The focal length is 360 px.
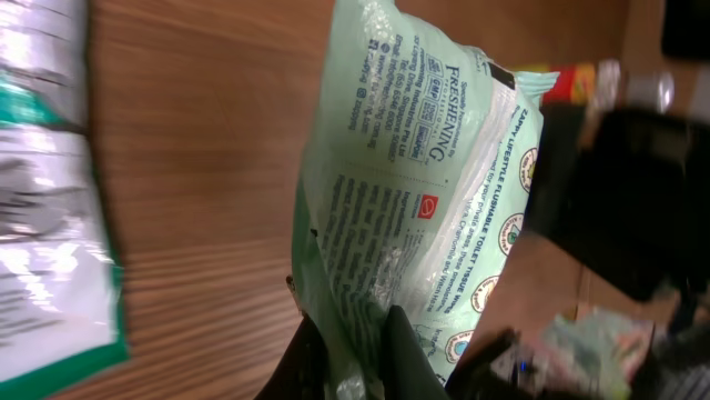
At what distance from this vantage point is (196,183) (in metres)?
0.21

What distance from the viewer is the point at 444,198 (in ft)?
0.30

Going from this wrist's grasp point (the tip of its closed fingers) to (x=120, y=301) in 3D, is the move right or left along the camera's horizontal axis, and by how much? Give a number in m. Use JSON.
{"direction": "left", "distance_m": 0.119}

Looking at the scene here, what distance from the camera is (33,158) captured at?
14.6cm

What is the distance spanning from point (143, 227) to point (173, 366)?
8.9 cm

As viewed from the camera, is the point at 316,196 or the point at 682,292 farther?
the point at 682,292

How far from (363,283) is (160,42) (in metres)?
0.17

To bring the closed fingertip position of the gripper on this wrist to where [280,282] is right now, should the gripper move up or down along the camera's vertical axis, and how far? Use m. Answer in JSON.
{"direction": "down", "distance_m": 0.025}

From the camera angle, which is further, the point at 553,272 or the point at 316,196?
the point at 553,272

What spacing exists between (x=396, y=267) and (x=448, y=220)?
20 mm

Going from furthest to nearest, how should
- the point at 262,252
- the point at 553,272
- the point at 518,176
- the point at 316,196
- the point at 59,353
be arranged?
the point at 553,272 → the point at 262,252 → the point at 59,353 → the point at 518,176 → the point at 316,196

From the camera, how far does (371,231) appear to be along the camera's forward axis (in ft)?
0.27

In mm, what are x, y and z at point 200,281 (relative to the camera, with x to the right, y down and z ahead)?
(-95, 49, 219)

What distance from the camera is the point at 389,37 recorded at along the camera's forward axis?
0.241 feet

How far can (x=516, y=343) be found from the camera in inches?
22.93

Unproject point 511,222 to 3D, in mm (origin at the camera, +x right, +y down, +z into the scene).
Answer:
(47, 7, 109)

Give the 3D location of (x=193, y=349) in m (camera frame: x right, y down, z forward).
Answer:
(-0.102, 0.093, 0.224)

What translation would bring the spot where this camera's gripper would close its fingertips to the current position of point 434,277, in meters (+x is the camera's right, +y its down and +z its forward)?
(0.023, -0.013, 0.004)

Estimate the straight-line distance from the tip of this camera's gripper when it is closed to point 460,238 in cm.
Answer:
3.8

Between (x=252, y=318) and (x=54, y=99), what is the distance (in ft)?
0.55

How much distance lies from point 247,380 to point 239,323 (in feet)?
0.15

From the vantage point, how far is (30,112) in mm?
143

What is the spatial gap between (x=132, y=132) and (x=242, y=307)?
0.419 ft

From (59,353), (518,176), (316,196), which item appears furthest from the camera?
(59,353)

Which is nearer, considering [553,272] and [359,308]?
[359,308]

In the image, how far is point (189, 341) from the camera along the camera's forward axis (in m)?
0.22

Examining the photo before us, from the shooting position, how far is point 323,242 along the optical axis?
0.08m
